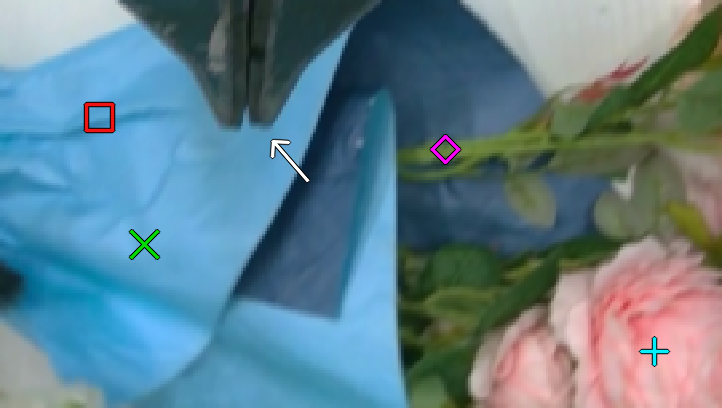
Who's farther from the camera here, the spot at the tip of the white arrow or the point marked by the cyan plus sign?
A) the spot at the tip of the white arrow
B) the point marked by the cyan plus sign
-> A)
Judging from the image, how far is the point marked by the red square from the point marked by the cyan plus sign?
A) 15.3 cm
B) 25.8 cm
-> B)
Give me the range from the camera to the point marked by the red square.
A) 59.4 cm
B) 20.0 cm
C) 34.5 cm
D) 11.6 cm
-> C)
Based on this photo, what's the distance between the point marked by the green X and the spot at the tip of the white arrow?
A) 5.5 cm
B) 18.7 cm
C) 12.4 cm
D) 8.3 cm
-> D)
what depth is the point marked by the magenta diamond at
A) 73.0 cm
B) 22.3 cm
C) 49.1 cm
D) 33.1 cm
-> D)
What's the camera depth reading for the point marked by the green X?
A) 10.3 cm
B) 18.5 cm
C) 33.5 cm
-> C)
